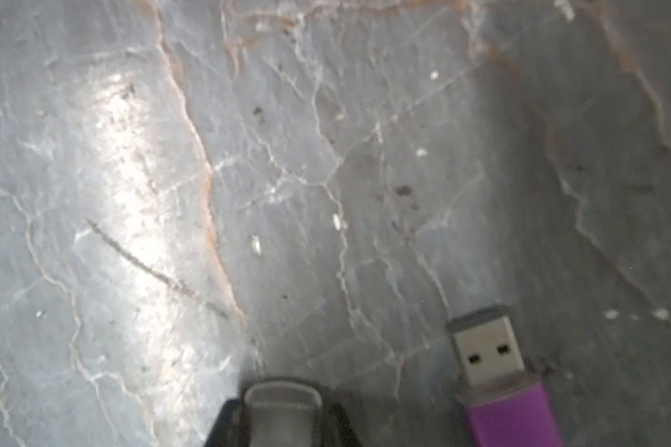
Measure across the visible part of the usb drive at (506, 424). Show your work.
Physical size ≈ 1.6 cm
Edge pixels: (474, 436), (551, 410)
Size in pixels = sqrt((551 - 474)^2 + (436 - 410)^2) = 81 px
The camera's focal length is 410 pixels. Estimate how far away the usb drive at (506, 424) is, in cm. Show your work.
Depth = focal length * physical size / size in pixels = 410 * 1.6 / 81 = 8.1 cm
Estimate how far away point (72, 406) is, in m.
0.102
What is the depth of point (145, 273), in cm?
9.4
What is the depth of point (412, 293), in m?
0.090
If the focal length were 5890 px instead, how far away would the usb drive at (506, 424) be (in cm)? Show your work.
Depth = focal length * physical size / size in pixels = 5890 * 1.6 / 81 = 116.3 cm
